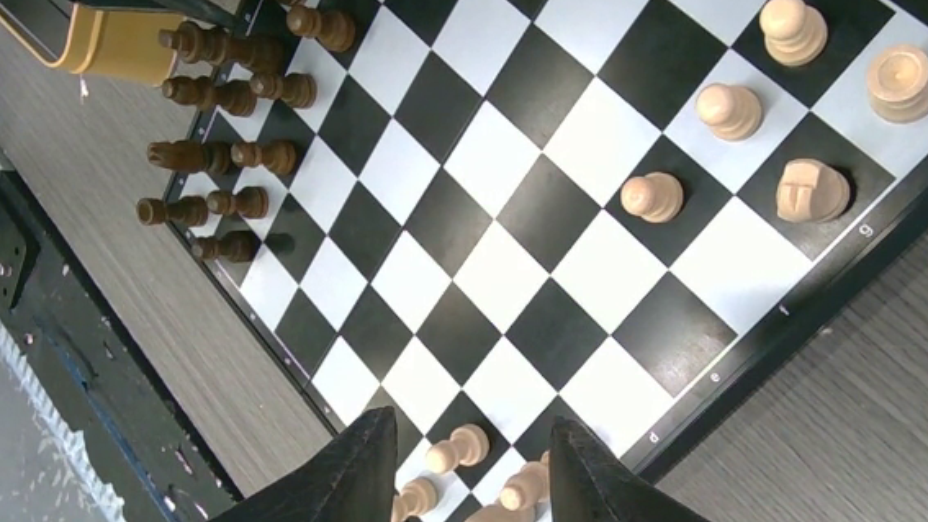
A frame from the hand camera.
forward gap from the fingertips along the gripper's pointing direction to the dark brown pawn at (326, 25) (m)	0.20
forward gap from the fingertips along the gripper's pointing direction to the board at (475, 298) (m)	0.11
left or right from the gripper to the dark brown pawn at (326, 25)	left
